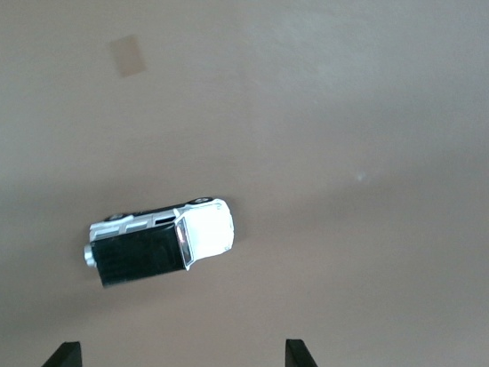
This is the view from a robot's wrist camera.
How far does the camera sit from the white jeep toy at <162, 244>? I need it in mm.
286 millimeters
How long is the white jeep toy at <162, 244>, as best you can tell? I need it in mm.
132 millimeters
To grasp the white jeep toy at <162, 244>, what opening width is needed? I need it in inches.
2.3 inches
